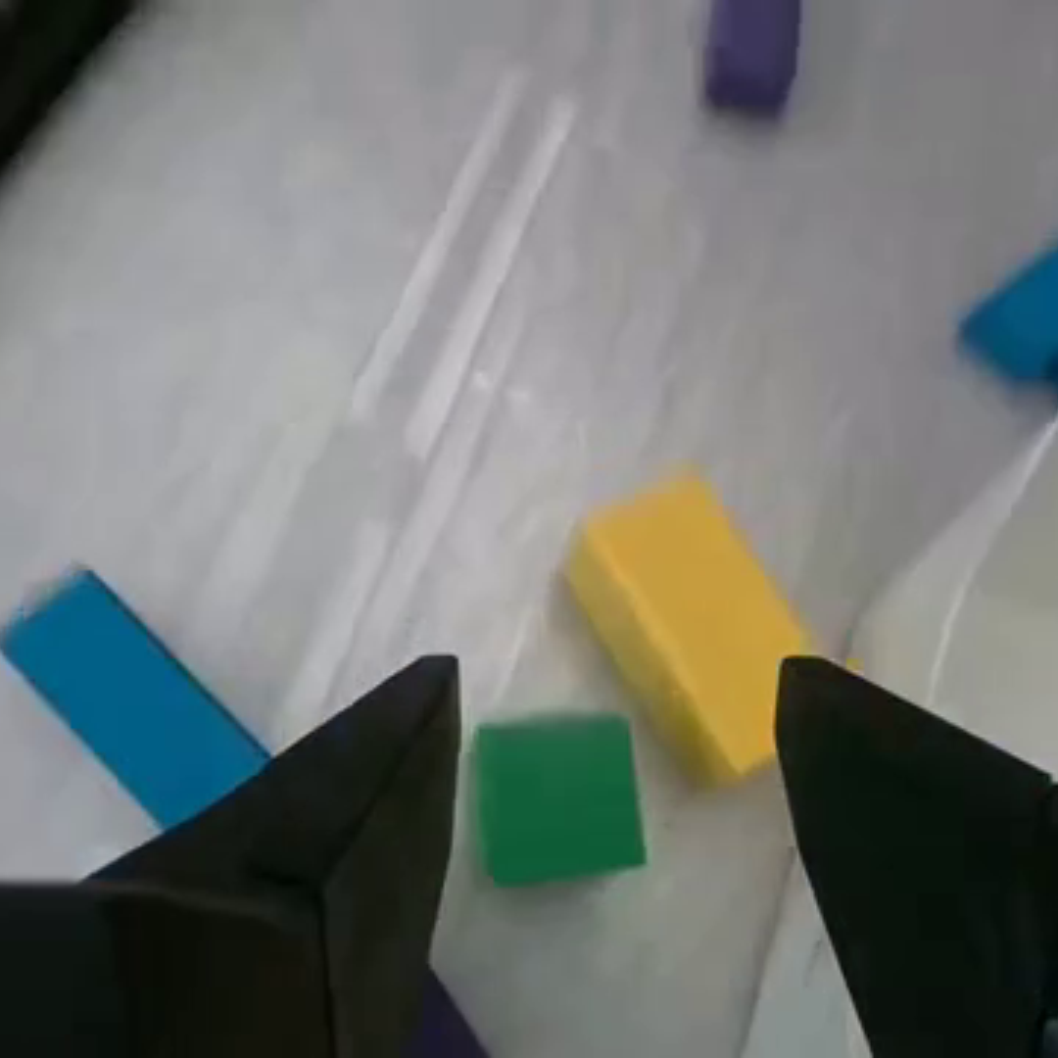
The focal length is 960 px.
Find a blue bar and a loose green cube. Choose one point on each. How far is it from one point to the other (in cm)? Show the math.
Blue bar: at (127, 697), depth ≈ 19.3 cm
Loose green cube: at (556, 794), depth ≈ 18.1 cm
Difference across the image ≈ 8.8 cm
Depth difference = 19.3 - 18.1 = 1.2 cm
Total distance = sqrt(difference across the image^2 + depth difference^2) = sqrt(8.8^2 + 1.2^2) = 8.9 cm
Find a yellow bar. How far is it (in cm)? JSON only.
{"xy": [686, 624], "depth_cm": 19.5}
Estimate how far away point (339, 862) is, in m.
0.06
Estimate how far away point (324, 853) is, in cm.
6.3
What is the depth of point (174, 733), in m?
0.19
